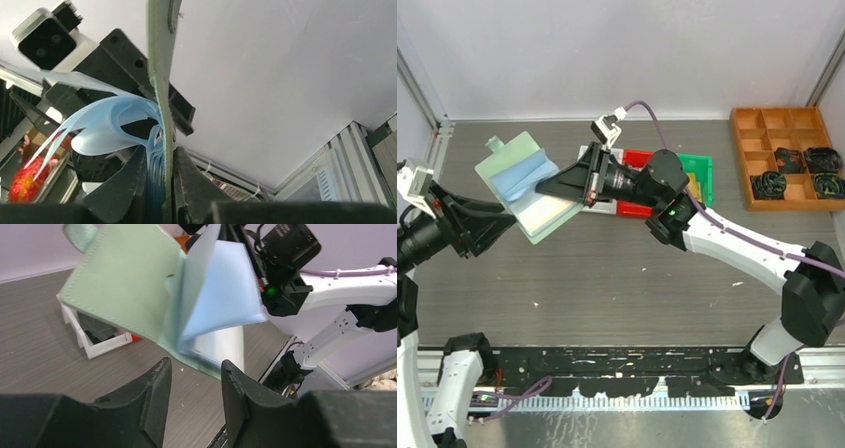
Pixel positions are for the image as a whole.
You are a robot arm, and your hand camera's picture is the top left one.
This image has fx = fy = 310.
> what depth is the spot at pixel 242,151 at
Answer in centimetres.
79.9
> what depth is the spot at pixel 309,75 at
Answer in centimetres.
64.6
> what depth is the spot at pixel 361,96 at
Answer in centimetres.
66.0
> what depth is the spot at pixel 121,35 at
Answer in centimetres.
25.7
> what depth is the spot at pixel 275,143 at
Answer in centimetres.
76.7
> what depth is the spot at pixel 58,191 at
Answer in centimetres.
386.9
